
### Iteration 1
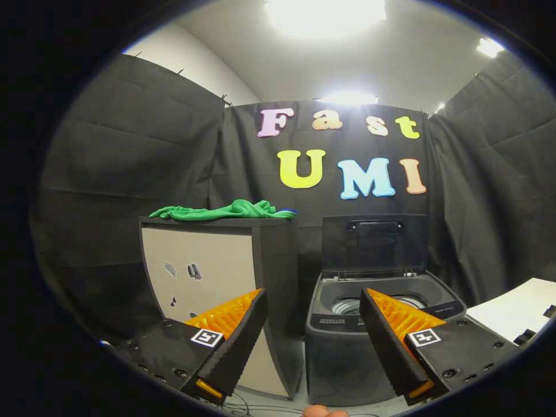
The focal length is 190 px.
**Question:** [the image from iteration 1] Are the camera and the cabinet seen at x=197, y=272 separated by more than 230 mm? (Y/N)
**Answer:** Y

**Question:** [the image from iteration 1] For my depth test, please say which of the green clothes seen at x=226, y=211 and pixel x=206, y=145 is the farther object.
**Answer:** Pixel x=206, y=145


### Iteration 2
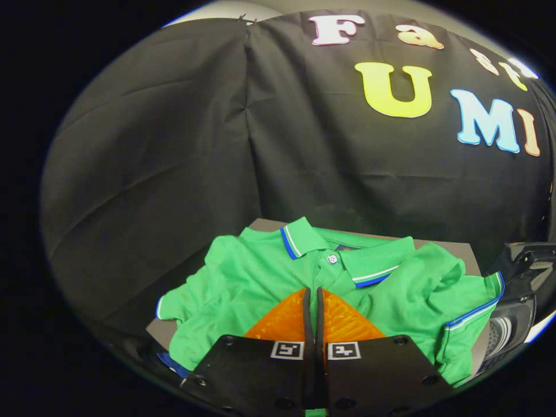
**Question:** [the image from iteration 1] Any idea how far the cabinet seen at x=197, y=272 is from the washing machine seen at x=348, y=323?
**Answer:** 341 mm


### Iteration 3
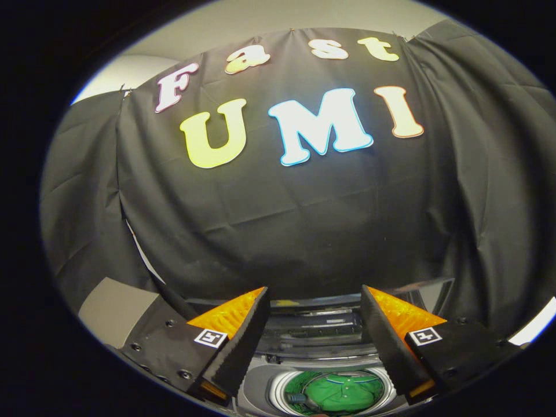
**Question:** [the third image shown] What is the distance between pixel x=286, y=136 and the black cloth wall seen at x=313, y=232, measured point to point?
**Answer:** 448 mm

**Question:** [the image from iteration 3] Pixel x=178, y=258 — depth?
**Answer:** 845 mm

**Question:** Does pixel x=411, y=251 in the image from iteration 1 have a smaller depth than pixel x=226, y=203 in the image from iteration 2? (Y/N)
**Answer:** Y

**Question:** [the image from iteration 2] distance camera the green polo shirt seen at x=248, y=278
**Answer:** 200 mm

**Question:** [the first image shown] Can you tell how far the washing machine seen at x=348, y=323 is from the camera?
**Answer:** 294 mm

